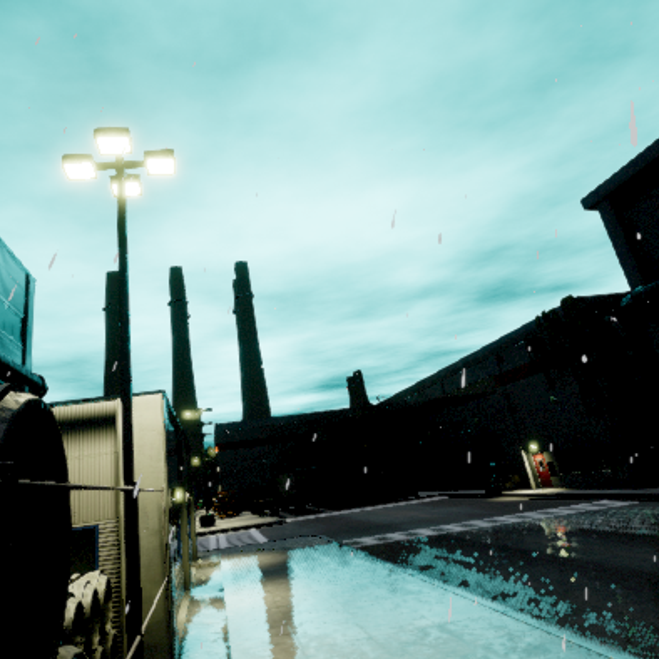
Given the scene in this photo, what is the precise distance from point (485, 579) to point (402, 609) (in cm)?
429

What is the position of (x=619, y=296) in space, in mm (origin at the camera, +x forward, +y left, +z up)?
(35602, -17650, 2341)

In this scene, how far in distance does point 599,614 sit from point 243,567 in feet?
43.4

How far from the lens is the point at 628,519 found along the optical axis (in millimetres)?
23616

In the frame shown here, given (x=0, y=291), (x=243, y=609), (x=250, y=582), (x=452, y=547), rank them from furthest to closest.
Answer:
(x=0, y=291)
(x=452, y=547)
(x=250, y=582)
(x=243, y=609)

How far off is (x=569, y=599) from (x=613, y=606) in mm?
1004

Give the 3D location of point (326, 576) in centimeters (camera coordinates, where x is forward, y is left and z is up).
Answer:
(1725, 23, -724)

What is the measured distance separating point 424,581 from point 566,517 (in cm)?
1426

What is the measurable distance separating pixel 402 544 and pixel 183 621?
40.9 feet

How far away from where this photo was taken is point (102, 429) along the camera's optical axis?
38.0ft

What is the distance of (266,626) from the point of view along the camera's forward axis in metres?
12.1

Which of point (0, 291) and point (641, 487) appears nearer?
point (0, 291)

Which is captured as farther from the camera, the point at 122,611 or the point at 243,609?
the point at 243,609

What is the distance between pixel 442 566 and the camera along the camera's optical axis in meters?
18.3

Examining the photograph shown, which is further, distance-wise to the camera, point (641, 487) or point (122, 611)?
point (641, 487)

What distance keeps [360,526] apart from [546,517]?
11474mm

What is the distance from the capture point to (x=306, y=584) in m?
16.3

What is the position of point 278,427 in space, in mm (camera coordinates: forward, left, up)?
(72887, 7256, -12502)

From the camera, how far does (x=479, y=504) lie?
39.6m

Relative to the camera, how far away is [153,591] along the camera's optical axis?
1085 cm

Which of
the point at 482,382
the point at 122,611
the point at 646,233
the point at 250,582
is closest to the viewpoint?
the point at 122,611

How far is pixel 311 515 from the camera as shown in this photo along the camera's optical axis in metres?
49.9

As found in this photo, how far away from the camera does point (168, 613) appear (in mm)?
10765
